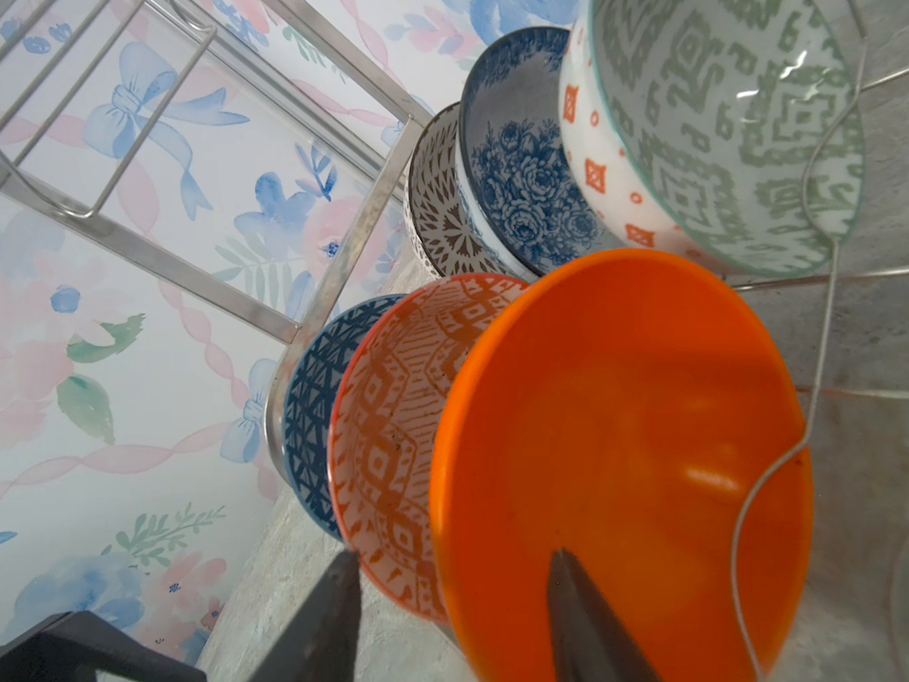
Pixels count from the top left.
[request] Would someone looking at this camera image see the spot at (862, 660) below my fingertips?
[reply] Yes.
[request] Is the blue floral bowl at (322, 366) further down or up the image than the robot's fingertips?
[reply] Up.
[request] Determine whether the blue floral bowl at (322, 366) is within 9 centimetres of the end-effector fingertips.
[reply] No.
